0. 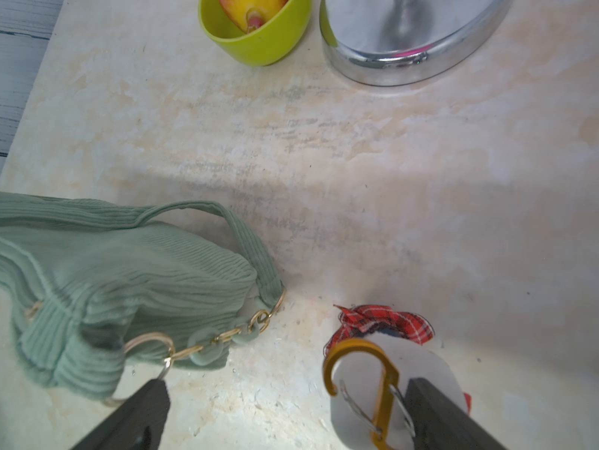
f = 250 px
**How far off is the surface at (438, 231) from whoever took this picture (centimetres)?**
Roughly 18.0 cm.

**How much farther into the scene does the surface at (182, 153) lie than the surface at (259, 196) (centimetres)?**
Roughly 4.3 cm farther from the camera.

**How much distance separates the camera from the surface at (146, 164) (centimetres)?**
Approximately 29.1 cm.

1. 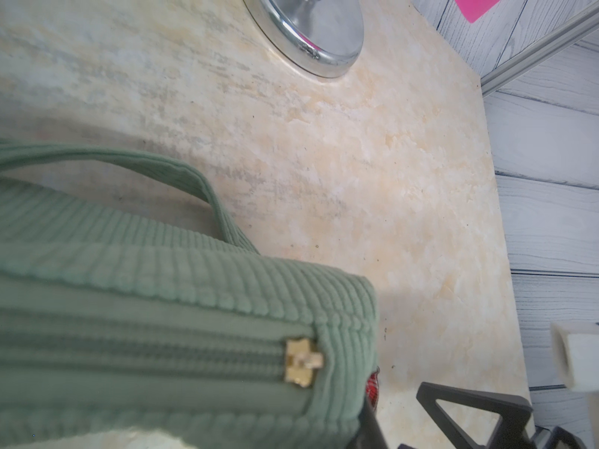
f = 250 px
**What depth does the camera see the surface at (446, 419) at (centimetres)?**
Estimated at 18.3 cm.

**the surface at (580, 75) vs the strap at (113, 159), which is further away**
My answer is the surface at (580, 75).

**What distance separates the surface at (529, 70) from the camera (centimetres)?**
Close to 49.8 cm.

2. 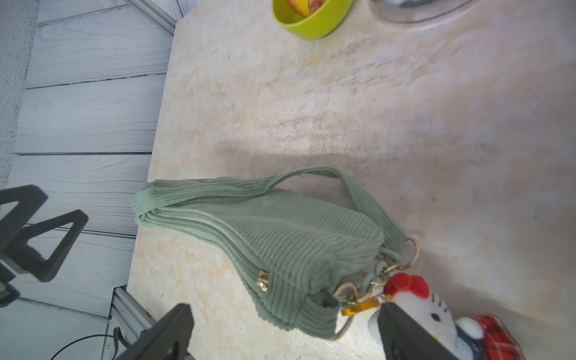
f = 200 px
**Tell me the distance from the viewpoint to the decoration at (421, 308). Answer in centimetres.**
It's 14.3 cm away.

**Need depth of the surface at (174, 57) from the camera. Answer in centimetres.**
About 53.5 cm from the camera.

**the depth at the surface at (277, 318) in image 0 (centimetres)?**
Depth: 20.3 cm.

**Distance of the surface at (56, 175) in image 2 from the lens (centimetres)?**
Around 47.3 cm.

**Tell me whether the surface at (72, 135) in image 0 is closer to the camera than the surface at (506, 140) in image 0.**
No.

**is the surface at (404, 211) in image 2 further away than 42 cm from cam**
No.

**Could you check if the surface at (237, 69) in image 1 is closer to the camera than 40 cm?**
Yes.

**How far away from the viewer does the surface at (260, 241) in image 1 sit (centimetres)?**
20.0 cm, roughly.

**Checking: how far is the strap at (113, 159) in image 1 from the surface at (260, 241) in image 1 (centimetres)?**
Straight line: 9.8 cm.

